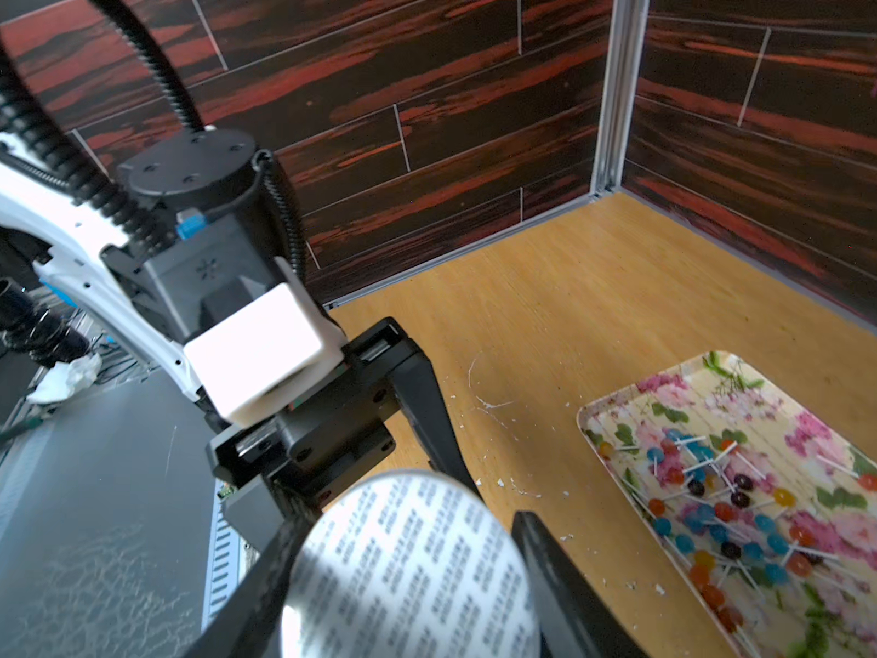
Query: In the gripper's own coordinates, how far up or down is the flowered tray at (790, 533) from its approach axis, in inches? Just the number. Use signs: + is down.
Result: +8.5
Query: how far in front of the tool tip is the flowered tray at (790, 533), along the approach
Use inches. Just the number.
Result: 6.2
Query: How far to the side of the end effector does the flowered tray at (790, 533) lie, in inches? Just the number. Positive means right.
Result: +13.8
